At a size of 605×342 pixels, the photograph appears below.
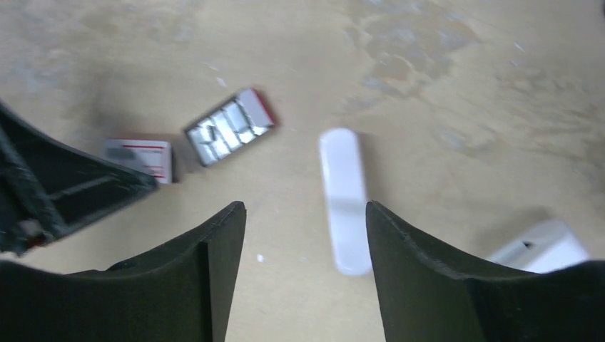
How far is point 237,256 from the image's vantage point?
0.432ft

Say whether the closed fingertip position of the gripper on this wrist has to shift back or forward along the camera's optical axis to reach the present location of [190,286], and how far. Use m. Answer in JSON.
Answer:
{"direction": "back", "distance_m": 0.069}

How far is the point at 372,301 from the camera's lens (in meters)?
0.254

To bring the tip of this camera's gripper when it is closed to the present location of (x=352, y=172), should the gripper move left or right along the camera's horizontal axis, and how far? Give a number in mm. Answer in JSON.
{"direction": "right", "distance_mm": 32}

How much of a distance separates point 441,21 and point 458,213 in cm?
14.8

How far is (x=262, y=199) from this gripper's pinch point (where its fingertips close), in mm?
122

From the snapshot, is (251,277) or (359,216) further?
(251,277)

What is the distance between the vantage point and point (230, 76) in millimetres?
266

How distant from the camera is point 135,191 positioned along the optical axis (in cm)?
24.1

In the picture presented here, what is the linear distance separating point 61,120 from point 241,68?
0.618ft

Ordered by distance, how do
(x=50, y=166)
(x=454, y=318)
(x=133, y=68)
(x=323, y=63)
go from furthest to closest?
(x=133, y=68)
(x=323, y=63)
(x=50, y=166)
(x=454, y=318)

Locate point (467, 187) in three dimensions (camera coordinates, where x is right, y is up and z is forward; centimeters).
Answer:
(12.3, -0.9, 23.8)

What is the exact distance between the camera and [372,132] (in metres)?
0.248

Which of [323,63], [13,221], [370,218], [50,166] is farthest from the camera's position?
[323,63]

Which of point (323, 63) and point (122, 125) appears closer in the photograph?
point (323, 63)

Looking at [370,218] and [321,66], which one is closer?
[370,218]

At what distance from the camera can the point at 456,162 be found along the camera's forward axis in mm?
238

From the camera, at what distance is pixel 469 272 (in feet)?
0.216

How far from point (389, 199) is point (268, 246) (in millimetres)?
109

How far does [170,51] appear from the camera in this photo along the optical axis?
0.899ft

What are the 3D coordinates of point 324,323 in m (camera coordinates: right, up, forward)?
(0.014, -0.125, 0.262)

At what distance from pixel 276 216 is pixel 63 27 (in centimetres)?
27.2

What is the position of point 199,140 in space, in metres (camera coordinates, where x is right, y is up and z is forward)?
(-0.093, 0.031, 0.264)

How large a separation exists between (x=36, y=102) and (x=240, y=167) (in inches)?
8.71

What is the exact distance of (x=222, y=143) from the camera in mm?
262

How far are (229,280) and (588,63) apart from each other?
0.281m

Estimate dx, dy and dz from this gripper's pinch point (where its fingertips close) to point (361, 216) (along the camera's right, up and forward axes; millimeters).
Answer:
(38, -13, 63)
